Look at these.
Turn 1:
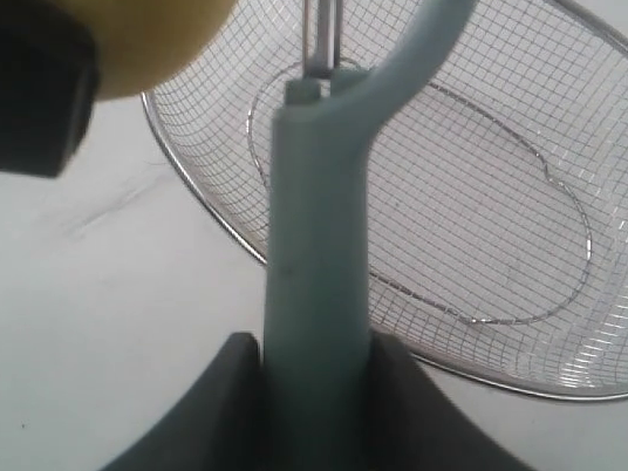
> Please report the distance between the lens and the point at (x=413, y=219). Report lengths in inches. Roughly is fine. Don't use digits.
thirteen inches
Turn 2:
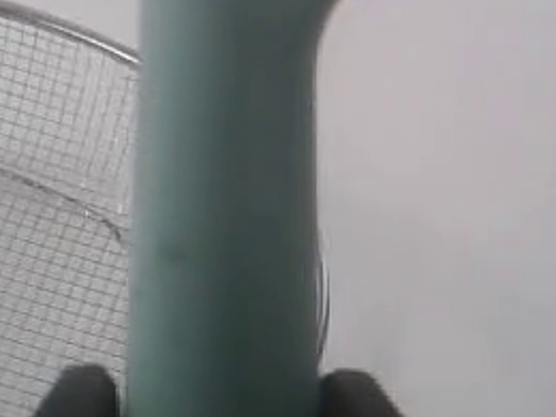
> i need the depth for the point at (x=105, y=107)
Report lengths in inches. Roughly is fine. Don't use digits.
eighteen inches
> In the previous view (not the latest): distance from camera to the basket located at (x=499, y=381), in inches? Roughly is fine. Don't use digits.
nine inches
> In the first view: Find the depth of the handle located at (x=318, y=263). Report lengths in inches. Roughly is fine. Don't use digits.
four inches
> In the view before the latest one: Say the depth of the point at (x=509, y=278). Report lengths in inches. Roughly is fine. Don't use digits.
twelve inches
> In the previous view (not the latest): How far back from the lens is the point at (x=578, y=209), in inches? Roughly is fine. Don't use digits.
thirteen inches
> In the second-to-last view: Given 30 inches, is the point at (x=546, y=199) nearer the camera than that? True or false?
true
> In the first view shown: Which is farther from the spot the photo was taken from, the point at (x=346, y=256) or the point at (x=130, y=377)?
the point at (x=130, y=377)
